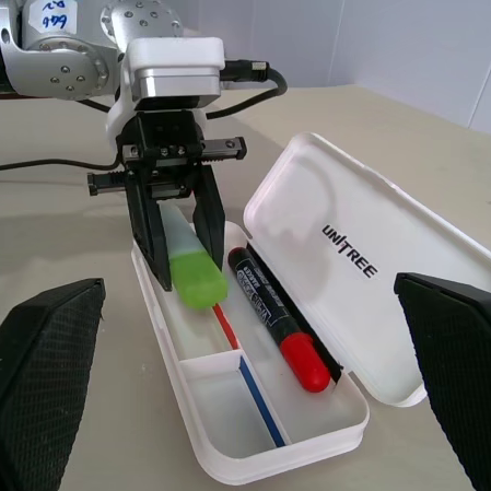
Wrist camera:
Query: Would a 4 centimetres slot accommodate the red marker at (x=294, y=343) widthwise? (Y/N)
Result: Y
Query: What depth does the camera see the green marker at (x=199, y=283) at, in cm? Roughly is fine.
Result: 26 centimetres
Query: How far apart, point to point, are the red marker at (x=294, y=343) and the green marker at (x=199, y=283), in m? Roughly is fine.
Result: 0.07 metres
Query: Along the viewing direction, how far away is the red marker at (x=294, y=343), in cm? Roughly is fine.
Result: 25 centimetres
